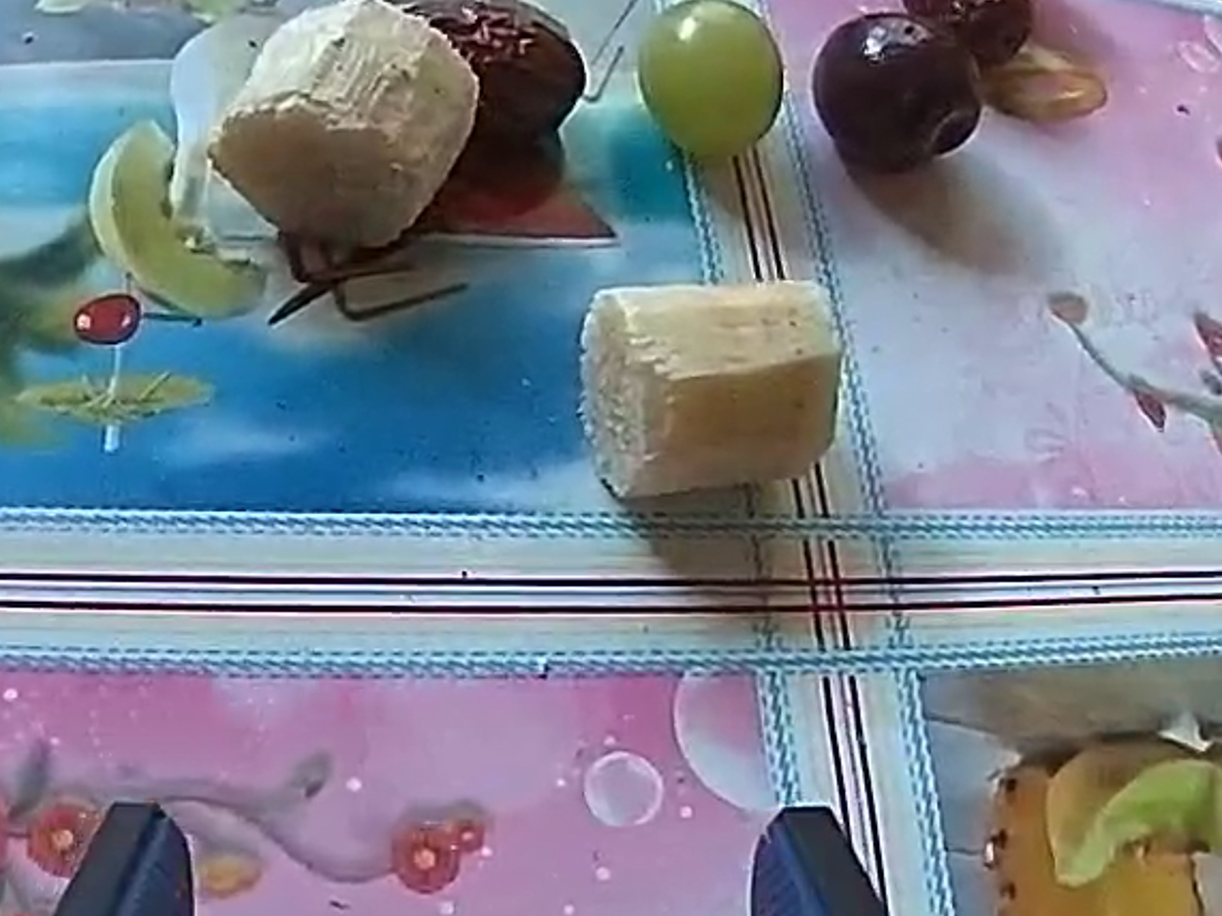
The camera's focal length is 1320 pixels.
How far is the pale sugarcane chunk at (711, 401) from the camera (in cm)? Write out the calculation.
True size ≈ 2.5 cm
Endpoints: (707, 285), (715, 486)
Apparent size = √((715 − 707)² + (486 − 285)²) = 201 px
Distance = focal length × true size / apparent size = 1320 × 2.5 / 201 = 16.4 cm
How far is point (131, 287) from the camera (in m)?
0.185
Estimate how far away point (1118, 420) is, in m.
0.195
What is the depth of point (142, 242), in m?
0.189
